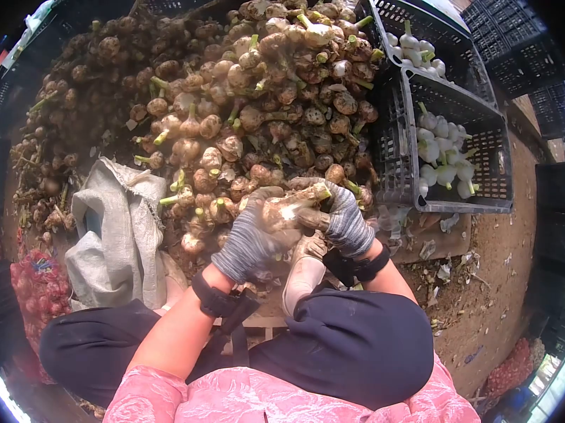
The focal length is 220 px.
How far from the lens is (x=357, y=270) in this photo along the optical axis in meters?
0.29

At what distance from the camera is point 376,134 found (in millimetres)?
491

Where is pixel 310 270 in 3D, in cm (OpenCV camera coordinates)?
(6.4, 13.3, 47.8)

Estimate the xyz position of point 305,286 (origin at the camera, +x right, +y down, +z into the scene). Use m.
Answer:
(0.052, 0.164, 0.455)

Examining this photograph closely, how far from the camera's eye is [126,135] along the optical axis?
18.31 inches

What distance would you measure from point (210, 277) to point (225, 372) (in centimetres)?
13.8

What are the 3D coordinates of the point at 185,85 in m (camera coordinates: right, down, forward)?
(-0.209, -0.279, 0.383)

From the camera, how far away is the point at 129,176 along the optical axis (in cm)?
42.2

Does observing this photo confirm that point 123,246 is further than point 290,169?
No

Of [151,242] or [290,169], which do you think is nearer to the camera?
[151,242]

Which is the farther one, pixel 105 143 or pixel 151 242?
pixel 105 143

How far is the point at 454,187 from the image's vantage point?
52.6 centimetres

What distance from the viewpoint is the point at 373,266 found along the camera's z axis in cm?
28.3

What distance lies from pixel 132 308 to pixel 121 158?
0.41 meters

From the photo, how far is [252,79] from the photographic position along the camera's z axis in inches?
15.22

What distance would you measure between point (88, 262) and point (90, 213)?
14.9 cm

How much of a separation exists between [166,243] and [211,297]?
0.35 metres

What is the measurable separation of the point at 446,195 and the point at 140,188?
843mm

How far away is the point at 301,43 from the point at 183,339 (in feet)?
1.72

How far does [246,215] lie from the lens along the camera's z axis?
26.8cm

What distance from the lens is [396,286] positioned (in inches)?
10.92
